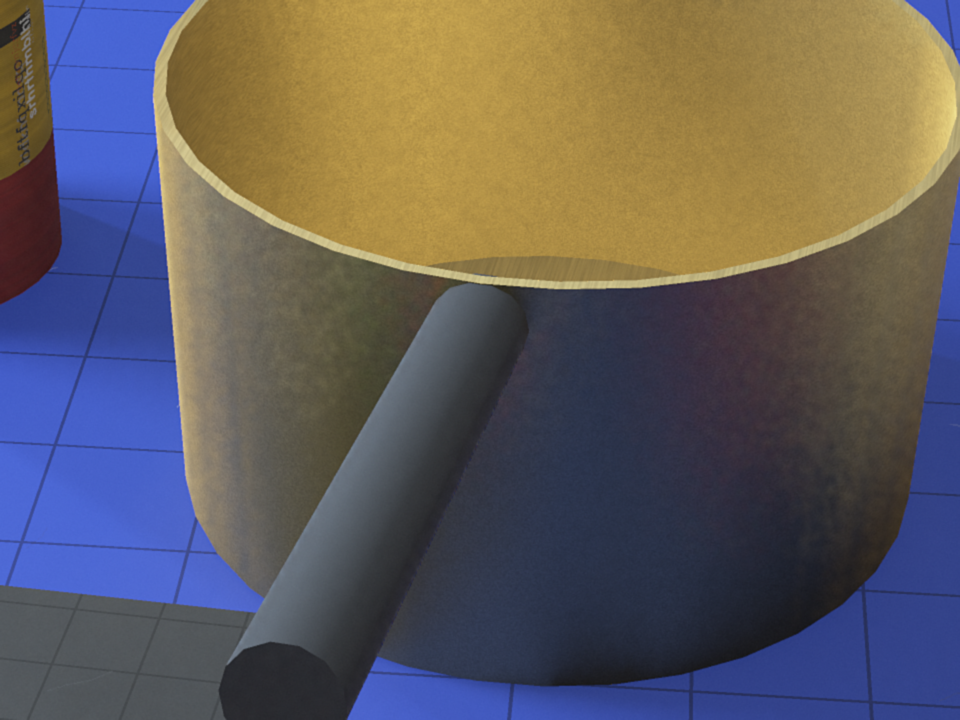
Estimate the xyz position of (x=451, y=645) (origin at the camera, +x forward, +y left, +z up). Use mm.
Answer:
(668, 7, -68)

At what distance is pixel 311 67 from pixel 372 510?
0.285 meters

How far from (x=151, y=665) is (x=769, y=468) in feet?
0.515

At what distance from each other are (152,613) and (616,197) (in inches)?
8.04

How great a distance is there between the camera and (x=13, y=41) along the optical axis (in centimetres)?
77.4

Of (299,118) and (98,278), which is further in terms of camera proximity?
(98,278)

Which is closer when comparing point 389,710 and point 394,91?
point 389,710

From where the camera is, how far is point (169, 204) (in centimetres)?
67.2

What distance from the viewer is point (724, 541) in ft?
2.151

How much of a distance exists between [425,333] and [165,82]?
13.2 cm

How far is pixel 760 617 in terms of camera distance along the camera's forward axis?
26.64 inches

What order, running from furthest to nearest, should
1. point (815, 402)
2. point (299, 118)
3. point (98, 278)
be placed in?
point (98, 278), point (299, 118), point (815, 402)

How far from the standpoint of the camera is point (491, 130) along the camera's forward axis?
80.4cm

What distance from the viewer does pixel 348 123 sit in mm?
783

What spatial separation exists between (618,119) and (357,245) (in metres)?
0.083

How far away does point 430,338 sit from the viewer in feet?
1.901

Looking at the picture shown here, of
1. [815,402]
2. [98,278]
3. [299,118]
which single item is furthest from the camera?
[98,278]

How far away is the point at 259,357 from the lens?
0.652m

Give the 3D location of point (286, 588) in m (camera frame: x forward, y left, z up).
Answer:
(0.476, 0.033, -0.039)

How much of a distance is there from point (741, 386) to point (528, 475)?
5.2 cm

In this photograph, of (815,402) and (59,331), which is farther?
(59,331)

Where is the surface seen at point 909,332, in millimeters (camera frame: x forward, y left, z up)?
(667, -103, 7)

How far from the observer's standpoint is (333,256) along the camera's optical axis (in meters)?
0.617
